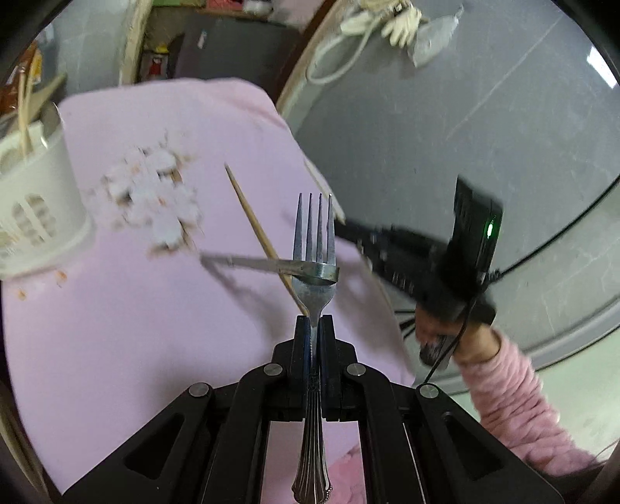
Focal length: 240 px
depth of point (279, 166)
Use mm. 355 millimeters
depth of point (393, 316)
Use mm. 332 millimeters
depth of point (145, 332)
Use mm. 173 millimeters
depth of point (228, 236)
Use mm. 264 millimeters
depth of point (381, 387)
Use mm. 76 millimeters
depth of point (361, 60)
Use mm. 675 millimeters
